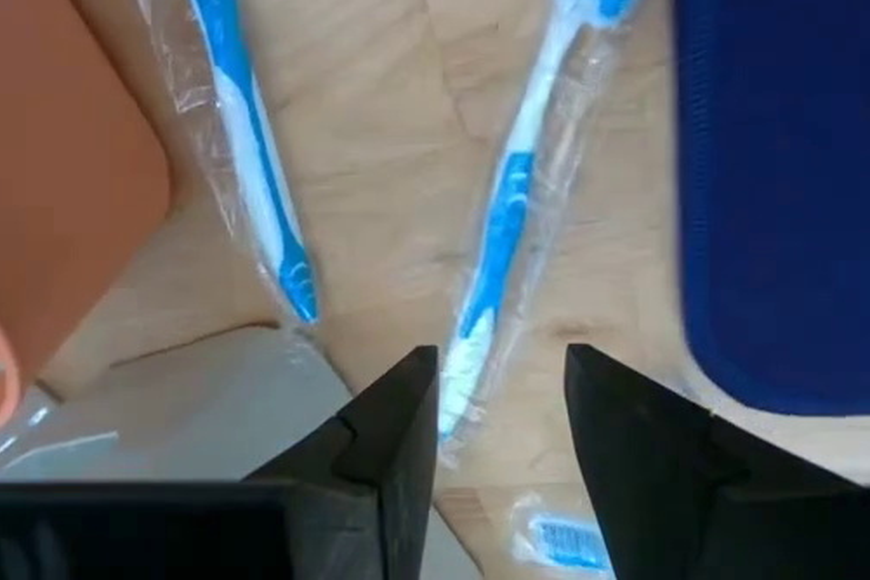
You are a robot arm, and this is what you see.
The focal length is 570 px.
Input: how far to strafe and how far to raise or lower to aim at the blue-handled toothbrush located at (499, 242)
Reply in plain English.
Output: Shift it 5 mm to the right and 7 mm up.
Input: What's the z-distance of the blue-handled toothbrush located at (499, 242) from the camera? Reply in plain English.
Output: Its depth is about 163 mm.
